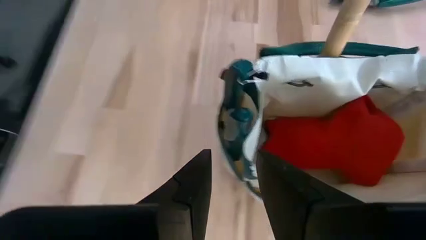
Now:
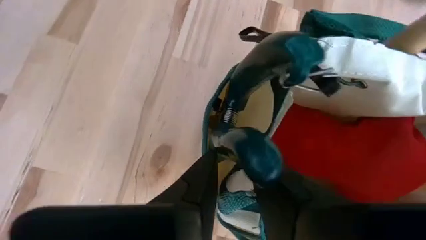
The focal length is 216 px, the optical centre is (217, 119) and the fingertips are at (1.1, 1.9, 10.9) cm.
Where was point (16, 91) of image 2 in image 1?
[89, 151]
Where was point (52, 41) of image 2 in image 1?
[107, 111]
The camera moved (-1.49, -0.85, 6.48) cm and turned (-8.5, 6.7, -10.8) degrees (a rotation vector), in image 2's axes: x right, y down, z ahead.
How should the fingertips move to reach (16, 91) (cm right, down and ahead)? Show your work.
Same point in image 1: (89, 151)
Lens distortion: small
Without the rotation = (89, 151) rotated by (8.5, -6.7, 10.8) degrees = (52, 91)
Parallax in x = 52 - 16 = 36 px
Pixels from centre = 52 - 217 = -165 px
Depth = (focal length * move right - pixels from centre * move ahead) / parallax = (216 * (-1.49) - (-165) * 6.48) / 36 = (-321.84 - (-1069.2)) / 36 = 747.36 / 36 = 20.8 cm
Right of the camera: about -19.6 cm
Down from the camera: about -2.7 cm
Offset = (right, down, depth) - fingertips = (-19.6, -2.7, 20.8) - (1.1, 1.9, 10.9) = (-20.7, -4.6, 9.9) cm
Is that point where the fingertips would close? no
